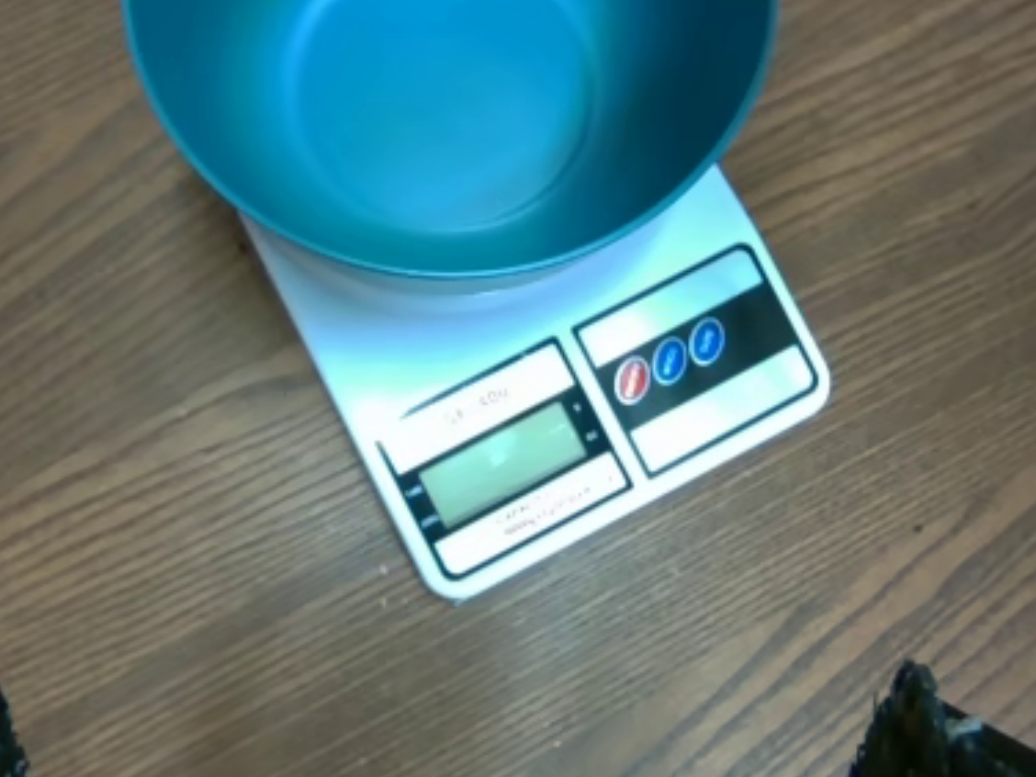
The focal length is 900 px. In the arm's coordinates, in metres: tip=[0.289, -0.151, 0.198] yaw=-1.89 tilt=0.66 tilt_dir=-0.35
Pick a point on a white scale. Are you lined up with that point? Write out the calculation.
White scale: pixel (541, 398)
Where the gripper would land if lowered straight down: (436, 646)
Error right in the image ≈ 0.032 m
Error up in the image ≈ 0.080 m
Image right, in the arm's axes = (cos(yaw), sin(yaw)) = (cos(-1.89), sin(-1.89)) = (-0.314, -0.949)
Image up, in the arm's axes = (-sin(yaw), cos(yaw)) = (0.949, -0.314)
Move = error right * image right + error up * image up = 0.032 * (-0.314, -0.949) + 0.080 * (0.949, -0.314) = (0.066, -0.055) m
Goal = tip + move = (0.289, -0.151) + (0.066, -0.055) = (0.355, -0.206) m
Length of the move = sqrt(0.066^2 + (-0.055)^2) = 0.086 m
Lined up (within 0.02 m)? 0.086 >= 0.02, so no
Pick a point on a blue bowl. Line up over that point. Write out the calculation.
Blue bowl: pixel (447, 89)
Where the gripper would land if lowered straight down: (436, 646)
Error right in the image ≈ 0.000 m
Error up in the image ≈ 0.177 m
Image right, in the arm's axes = (cos(yaw), sin(yaw)) = (cos(-1.89), sin(-1.89)) = (-0.314, -0.949)
Image up, in the arm's axes = (-sin(yaw), cos(yaw)) = (0.949, -0.314)
Move = error right * image right + error up * image up = 0.000 * (-0.314, -0.949) + 0.177 * (0.949, -0.314) = (0.168, -0.056) m
Goal = tip + move = (0.289, -0.151) + (0.168, -0.056) = (0.457, -0.207) m
Length of the move = sqrt(0.168^2 + (-0.056)^2) = 0.177 m
Already lined up (within 0.02 m)? 0.177 >= 0.02, so no
